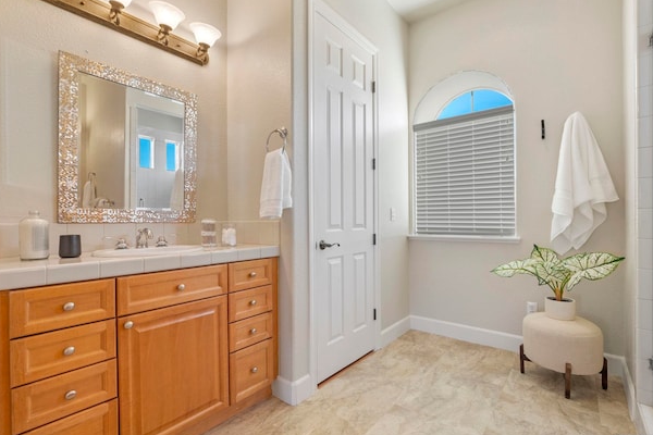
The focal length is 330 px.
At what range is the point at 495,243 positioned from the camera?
107 inches

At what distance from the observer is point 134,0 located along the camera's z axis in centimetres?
192

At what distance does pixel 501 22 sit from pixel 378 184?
1.69 meters

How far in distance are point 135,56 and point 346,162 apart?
4.77 feet

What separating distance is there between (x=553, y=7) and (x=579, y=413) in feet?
9.16

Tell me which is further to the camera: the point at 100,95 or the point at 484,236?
the point at 484,236

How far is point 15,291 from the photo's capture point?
1085 millimetres

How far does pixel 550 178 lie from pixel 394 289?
154cm

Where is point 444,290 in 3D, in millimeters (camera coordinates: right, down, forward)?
(1096, 681, 2990)

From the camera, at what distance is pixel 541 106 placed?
8.23ft

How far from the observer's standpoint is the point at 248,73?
2.22 meters

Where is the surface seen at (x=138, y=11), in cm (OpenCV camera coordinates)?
(-109, -120, 193)

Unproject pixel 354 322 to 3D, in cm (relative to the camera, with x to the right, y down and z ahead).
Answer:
(21, 80, 247)

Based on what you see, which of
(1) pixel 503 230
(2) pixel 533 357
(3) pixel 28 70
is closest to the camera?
(3) pixel 28 70

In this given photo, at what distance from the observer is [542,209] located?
2501 millimetres

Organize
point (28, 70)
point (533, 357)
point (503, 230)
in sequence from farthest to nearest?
1. point (503, 230)
2. point (533, 357)
3. point (28, 70)

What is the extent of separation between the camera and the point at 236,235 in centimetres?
226

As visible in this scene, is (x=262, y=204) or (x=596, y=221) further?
(x=596, y=221)

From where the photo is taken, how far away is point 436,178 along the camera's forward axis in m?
3.08

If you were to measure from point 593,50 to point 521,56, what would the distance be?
1.52 ft

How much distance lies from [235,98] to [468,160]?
79.1 inches

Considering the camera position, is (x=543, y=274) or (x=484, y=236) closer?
(x=543, y=274)

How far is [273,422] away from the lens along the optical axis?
176 centimetres
